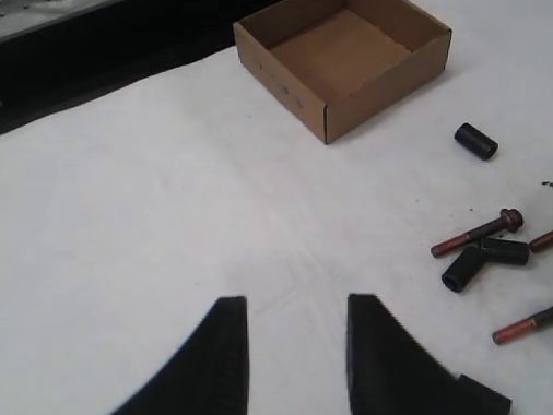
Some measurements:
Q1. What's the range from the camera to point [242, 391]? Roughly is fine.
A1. Approximately 109 mm.

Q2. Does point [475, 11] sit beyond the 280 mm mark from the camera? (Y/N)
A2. Y

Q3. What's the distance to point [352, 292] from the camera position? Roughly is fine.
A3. Maybe 413 mm.

